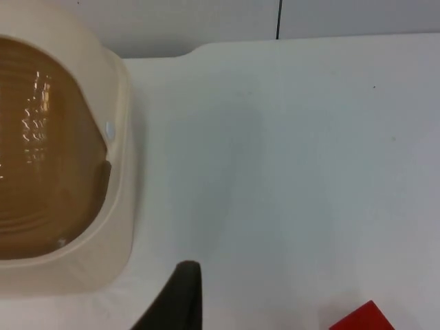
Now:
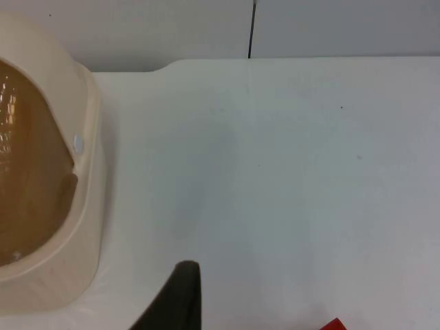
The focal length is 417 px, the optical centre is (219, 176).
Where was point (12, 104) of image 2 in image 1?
[46, 91]
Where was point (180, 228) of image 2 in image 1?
[210, 213]
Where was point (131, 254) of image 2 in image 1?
[163, 239]
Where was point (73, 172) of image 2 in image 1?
[106, 159]
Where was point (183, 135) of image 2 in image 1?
[211, 120]
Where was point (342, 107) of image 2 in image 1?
[375, 87]
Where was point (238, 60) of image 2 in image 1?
[266, 41]
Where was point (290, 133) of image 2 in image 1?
[321, 115]
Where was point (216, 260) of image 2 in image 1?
[247, 244]
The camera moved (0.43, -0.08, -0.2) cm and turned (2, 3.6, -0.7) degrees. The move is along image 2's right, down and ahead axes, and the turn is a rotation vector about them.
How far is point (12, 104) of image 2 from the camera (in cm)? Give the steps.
Same point in image 1: (46, 91)
Lens distortion: small
With the camera's turn undone = (46, 91) rotated by (-2, -3.6, 0.7) degrees = (17, 102)
Parallax in x = 17 - 12 = 5 px, too small to triangulate
Estimated depth ≈ 31.2 cm
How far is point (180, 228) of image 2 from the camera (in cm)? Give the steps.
Same point in image 1: (210, 213)
Lens distortion: small
With the camera's turn undone = (210, 213) rotated by (-2, -3.6, 0.7) degrees = (183, 228)
Parallax in x = 183 - 180 = 3 px, too small to triangulate
Estimated depth ≈ 50.0 cm
